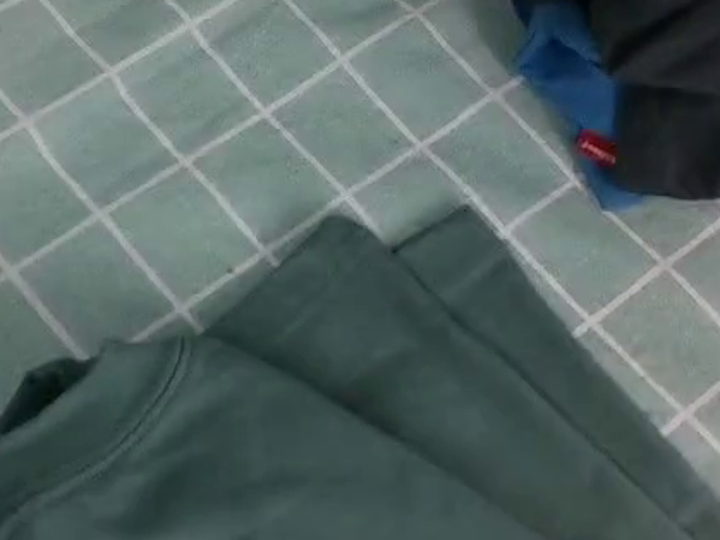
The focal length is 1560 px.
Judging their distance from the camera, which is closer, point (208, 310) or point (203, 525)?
point (203, 525)

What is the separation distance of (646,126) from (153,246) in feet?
0.623

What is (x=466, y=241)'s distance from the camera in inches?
22.79

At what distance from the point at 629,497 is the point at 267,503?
0.137 meters

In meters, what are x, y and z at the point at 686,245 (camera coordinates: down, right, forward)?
(-0.009, 0.124, 0.600)

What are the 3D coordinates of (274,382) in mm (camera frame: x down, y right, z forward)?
(37, -28, 505)

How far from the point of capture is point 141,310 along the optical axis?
0.549 m

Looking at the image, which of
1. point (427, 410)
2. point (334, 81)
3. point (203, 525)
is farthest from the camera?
point (334, 81)

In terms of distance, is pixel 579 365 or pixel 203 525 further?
pixel 579 365

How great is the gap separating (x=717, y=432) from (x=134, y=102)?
247 millimetres

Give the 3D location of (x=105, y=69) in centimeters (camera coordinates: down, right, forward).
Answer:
(-7.7, -9.7, 59.2)

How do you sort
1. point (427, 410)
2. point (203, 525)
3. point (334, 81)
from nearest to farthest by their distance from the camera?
point (203, 525), point (427, 410), point (334, 81)

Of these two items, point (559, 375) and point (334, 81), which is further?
point (334, 81)

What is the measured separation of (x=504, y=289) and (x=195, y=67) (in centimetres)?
14.7

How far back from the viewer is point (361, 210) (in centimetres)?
58.3

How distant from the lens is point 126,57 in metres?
0.596

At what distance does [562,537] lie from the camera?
1.742 feet

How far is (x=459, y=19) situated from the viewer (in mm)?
631

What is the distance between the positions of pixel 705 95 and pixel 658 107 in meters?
0.020

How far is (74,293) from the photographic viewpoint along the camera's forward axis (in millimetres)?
548

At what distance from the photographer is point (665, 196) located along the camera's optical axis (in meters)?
0.609

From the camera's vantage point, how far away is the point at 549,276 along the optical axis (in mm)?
584
